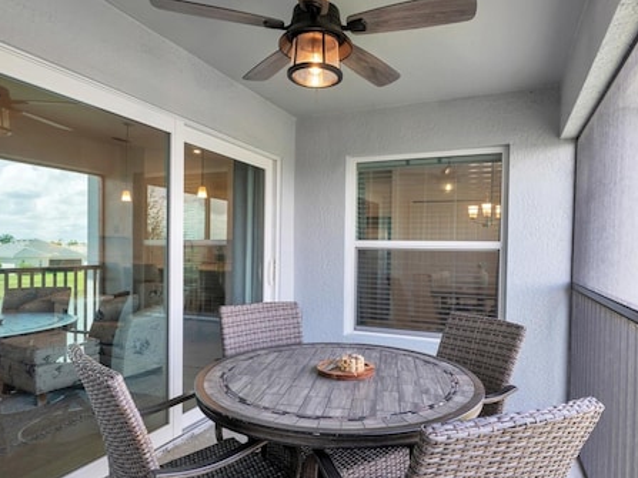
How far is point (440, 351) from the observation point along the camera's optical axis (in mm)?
2309

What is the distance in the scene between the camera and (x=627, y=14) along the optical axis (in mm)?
1493

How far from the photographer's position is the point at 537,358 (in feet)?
10.2

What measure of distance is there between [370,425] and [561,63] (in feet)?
9.12

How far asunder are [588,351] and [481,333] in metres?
0.85

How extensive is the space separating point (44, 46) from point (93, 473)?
7.29 ft

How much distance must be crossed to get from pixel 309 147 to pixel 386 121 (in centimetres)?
81

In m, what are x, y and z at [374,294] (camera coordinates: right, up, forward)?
(0.55, -0.55, 3.89)

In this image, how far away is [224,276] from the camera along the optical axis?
342 centimetres

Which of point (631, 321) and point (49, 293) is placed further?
point (49, 293)

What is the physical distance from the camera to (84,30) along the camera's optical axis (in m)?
2.25

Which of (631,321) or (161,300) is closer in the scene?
(631,321)

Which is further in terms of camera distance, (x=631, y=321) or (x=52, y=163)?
(x=52, y=163)

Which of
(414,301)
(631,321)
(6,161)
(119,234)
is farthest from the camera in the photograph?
(414,301)

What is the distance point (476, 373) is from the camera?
2091 millimetres

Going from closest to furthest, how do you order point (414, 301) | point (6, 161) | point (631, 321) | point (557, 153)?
point (631, 321) < point (6, 161) < point (557, 153) < point (414, 301)

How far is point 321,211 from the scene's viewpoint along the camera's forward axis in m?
3.98

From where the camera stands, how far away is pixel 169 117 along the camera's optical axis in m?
2.77

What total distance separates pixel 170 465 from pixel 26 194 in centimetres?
149

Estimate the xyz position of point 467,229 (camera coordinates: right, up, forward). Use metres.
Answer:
(1.32, 0.08, 3.50)

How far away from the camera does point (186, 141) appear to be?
9.59ft

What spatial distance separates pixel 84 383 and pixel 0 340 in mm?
1023

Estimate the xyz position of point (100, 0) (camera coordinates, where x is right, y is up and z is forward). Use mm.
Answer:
(-1163, 1273, 2313)
